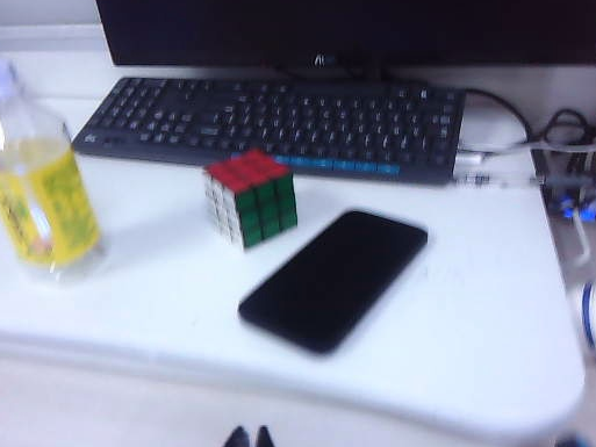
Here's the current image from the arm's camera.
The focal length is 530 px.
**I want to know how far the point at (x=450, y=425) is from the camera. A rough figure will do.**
Approx. 31 cm.

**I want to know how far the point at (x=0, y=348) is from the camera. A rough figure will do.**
Approx. 44 cm.

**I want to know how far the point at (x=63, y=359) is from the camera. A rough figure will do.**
Approx. 43 cm.

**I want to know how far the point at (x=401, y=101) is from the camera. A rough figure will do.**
Approx. 58 cm.

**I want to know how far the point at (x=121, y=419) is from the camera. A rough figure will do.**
Approx. 39 cm.

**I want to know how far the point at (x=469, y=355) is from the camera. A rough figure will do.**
Approx. 34 cm.

